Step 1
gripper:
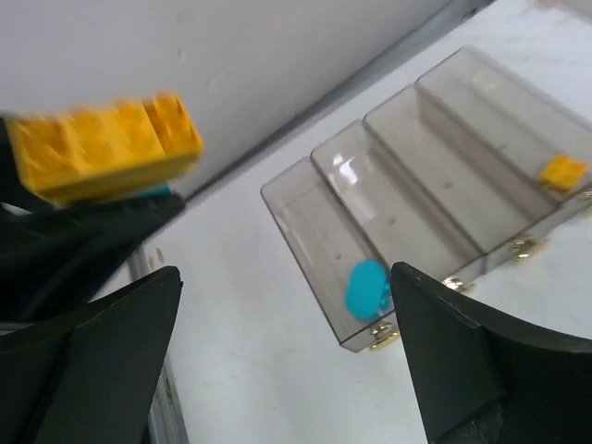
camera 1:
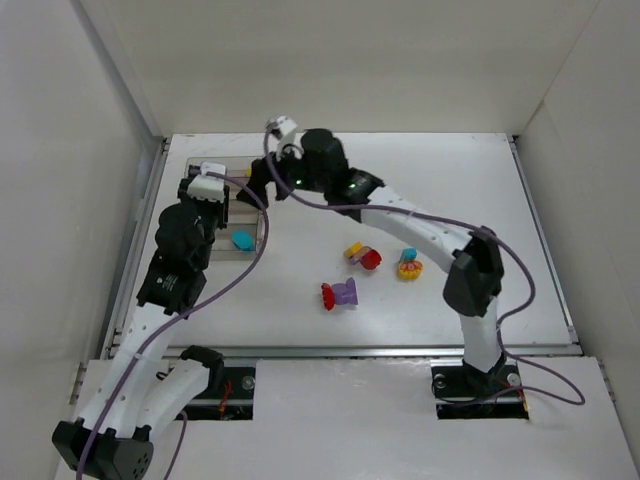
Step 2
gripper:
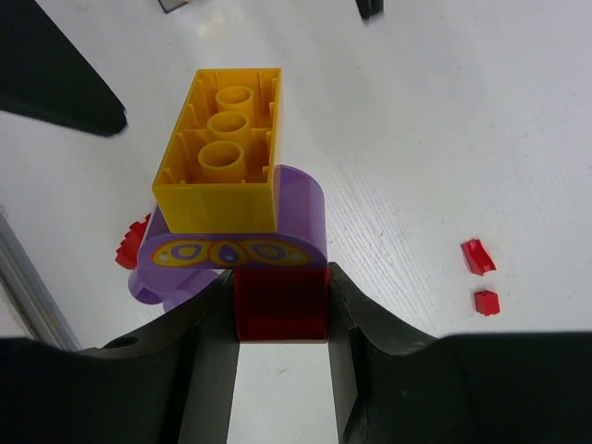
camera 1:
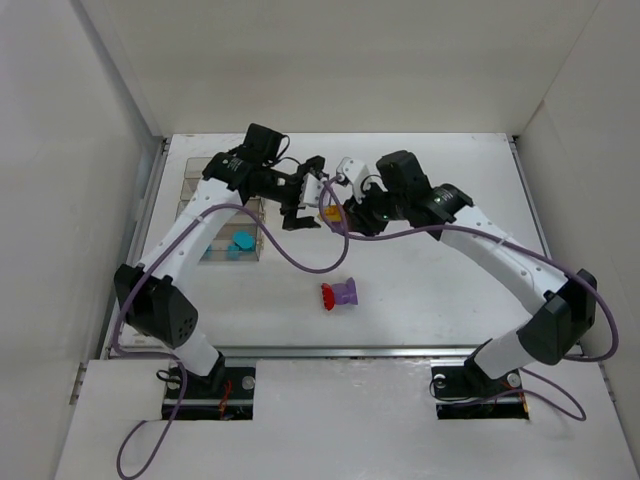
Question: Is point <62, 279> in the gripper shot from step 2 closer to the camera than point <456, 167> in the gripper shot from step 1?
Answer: Yes

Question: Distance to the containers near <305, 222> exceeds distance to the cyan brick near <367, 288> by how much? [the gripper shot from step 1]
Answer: 4.1 inches

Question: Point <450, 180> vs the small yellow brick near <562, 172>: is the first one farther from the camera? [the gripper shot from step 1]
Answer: Yes

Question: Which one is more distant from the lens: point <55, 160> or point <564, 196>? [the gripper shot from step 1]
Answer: Point <564, 196>

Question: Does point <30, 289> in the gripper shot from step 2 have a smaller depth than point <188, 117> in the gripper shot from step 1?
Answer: No

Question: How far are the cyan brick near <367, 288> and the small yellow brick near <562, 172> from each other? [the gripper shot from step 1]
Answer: 9.2 inches

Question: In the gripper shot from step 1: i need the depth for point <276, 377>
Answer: 16.5 inches

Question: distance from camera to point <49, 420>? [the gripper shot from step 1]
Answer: 2.8 inches

